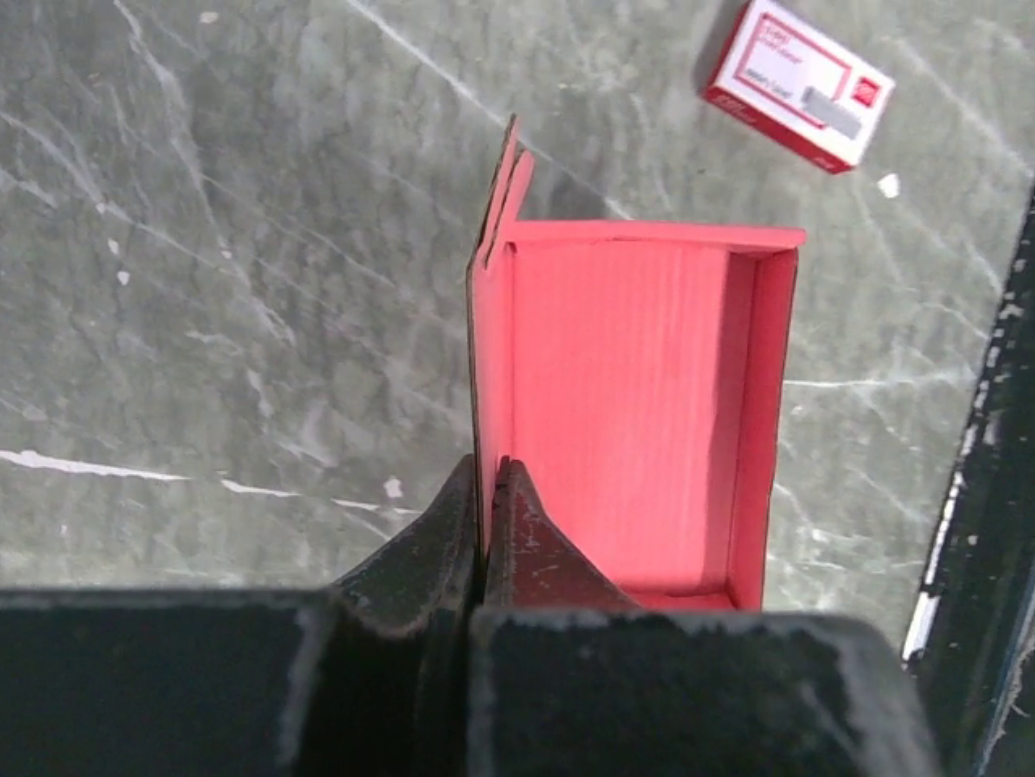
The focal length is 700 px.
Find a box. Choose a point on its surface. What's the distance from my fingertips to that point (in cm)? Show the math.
Where the fingertips would meet: at (496, 475), depth ≈ 14.9 cm
Box: at (801, 89), depth ≈ 26.8 cm
Forward = object depth − fingertip depth = 26.8 − 14.9 = 11.9 cm
Right of the fingertips ≈ 11.3 cm
Down from the fingertips ≈ -13.5 cm
Distance = √(forward² + right² + down²) = √(11.9² + 11.3² + (-13.5)²) = 21.2 cm
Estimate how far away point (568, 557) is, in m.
0.09
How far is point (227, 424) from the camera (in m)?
0.26
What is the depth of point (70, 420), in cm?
24.6
